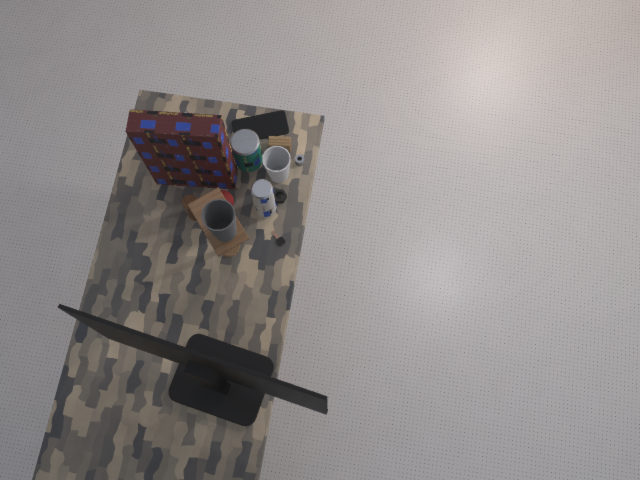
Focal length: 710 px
Q: Next: the phone near (264, 124) or the cup near (219, 219), which is closer to the camera?
(A) the phone
(B) the cup
A: (B) the cup
Q: What's the camera depth reading for pixel (237, 348)?
(A) 1.71 m
(B) 0.84 m
(C) 7.05 m
(D) 3.47 m
A: (A) 1.71 m
Q: In this picture, how far from the camera is the monitor near (212, 371)?
(A) 0.94 m
(B) 1.42 m
(C) 0.62 m
A: (B) 1.42 m
Q: I need to know which is nearer the camera, pixel (395, 255) or the block near (280, 142).
(A) pixel (395, 255)
(B) the block near (280, 142)
A: (B) the block near (280, 142)
Q: Can you tell how far pixel (456, 121) is from the camera?
(A) 3.92 m
(B) 2.59 m
A: (B) 2.59 m
